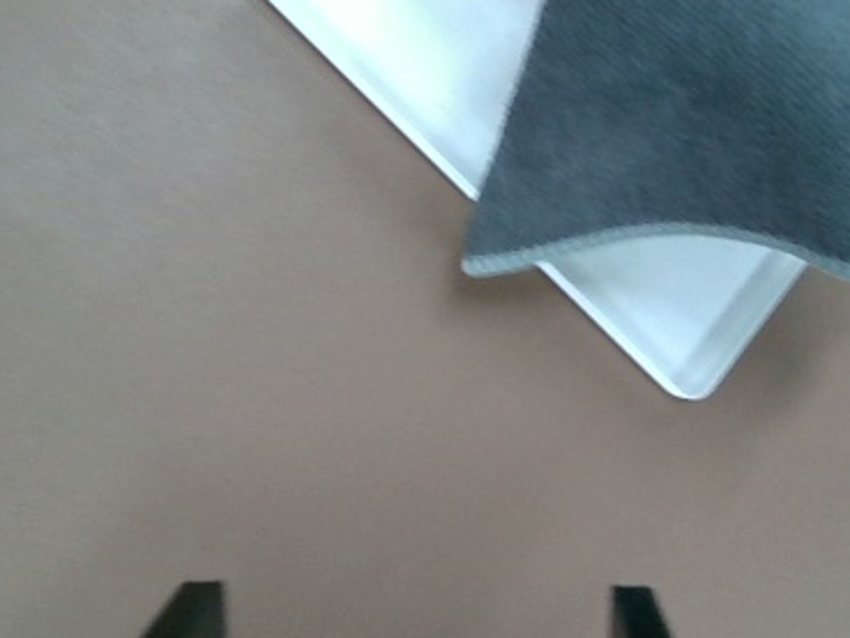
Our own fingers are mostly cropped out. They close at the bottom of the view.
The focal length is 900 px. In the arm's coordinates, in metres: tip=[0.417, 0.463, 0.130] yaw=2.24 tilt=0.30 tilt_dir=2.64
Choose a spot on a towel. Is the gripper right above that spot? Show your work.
Towel: at (722, 86)
Spot straight below the gripper: (332, 484)
Error right in the image ≈ 0.076 m
Error up in the image ≈ 0.107 m
Image right, in the arm's axes = (cos(yaw), sin(yaw)) = (cos(2.24), sin(2.24)) = (-0.620, 0.784)
Image up, in the arm's axes = (-sin(yaw), cos(yaw)) = (-0.784, -0.620)
Move = error right × image right + error up × image up = 0.076 × (-0.620, 0.784) + 0.107 × (-0.784, -0.620) = (-0.131, -0.007) m
New position = tip + move = (0.417, 0.463) + (-0.131, -0.007) = (0.286, 0.456) m
Length of the move = √((-0.131)² + (-0.007)²) = 0.131 m
Lined up (within 0.02 m)? 0.131 ≥ 0.02, so no
